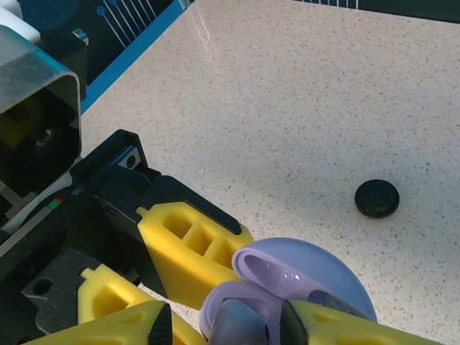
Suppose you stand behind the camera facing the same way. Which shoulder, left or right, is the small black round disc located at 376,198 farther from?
left

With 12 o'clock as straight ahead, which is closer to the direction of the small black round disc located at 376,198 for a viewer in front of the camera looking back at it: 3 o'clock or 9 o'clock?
9 o'clock

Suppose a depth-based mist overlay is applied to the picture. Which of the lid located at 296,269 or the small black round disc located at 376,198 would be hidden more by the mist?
the small black round disc

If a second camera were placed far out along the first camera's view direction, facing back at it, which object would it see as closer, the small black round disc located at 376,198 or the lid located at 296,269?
the small black round disc

